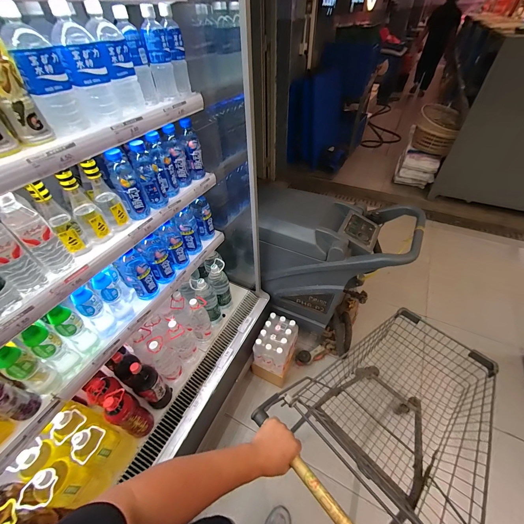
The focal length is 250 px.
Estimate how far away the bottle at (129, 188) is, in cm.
75.8
